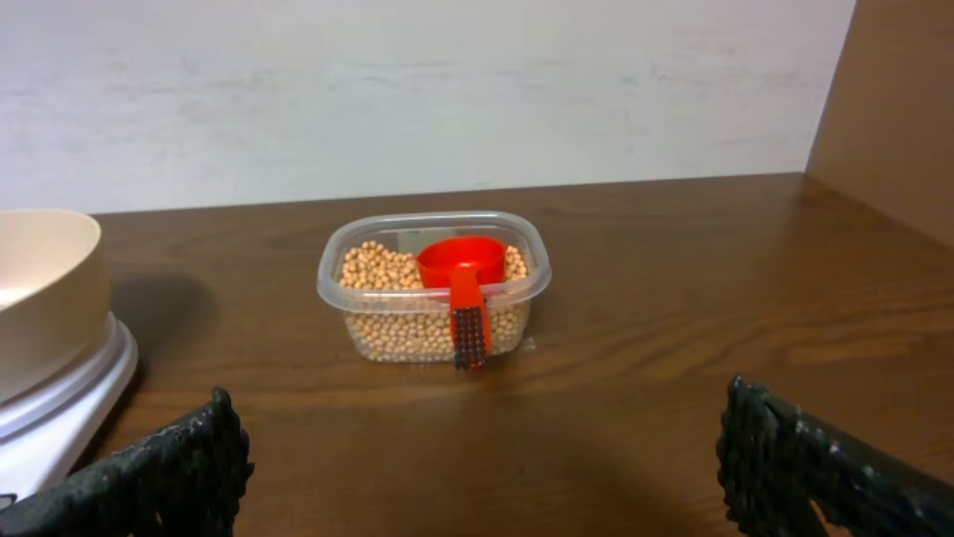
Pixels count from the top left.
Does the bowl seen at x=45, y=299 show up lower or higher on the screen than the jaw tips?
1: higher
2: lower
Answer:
1
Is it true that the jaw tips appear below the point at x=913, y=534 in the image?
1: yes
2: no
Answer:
2
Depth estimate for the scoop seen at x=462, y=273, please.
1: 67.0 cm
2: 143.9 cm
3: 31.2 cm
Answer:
3
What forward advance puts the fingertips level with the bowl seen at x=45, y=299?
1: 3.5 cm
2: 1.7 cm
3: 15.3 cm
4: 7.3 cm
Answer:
3
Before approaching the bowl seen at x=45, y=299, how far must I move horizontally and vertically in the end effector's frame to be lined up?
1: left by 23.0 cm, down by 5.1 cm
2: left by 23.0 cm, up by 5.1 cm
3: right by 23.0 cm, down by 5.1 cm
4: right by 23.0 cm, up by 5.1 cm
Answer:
1
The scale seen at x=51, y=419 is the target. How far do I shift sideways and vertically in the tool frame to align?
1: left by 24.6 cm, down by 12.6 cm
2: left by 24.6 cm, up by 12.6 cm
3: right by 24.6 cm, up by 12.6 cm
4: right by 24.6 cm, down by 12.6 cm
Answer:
1
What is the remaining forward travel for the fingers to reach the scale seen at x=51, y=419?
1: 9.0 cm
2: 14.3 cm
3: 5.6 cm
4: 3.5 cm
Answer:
2
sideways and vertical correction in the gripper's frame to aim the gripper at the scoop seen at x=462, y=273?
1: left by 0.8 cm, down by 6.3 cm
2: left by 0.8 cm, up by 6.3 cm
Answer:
1
